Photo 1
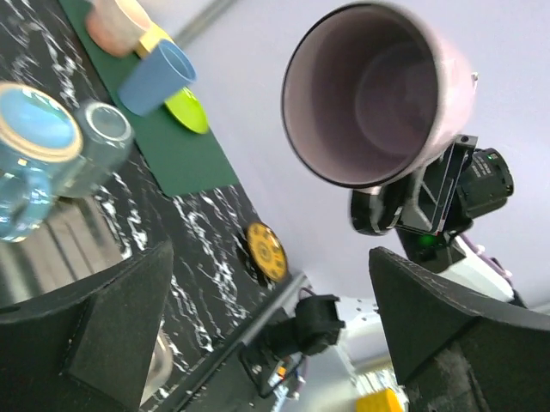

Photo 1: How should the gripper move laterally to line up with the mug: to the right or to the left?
left
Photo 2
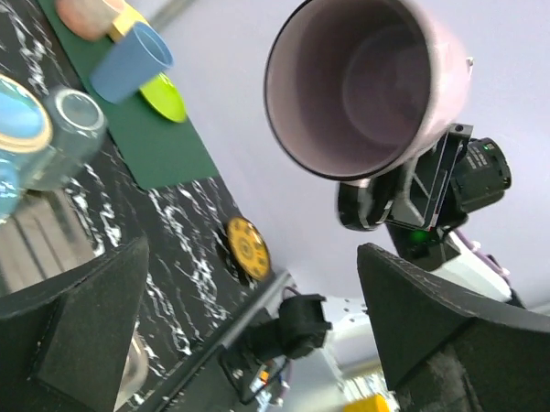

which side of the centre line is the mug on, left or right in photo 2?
left
